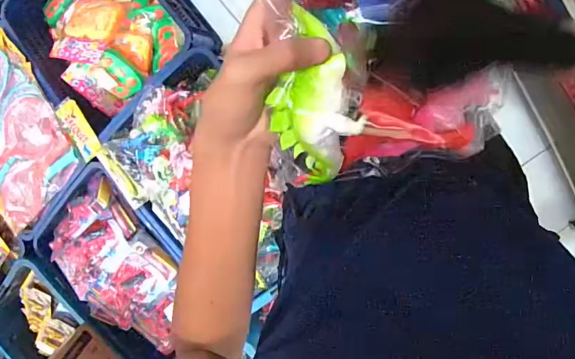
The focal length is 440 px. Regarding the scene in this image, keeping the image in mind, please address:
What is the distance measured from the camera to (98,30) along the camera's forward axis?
1066mm

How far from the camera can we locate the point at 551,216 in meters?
1.39

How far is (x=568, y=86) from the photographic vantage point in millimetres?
936

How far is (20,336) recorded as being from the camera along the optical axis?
4.787 ft

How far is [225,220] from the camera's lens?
0.32 m
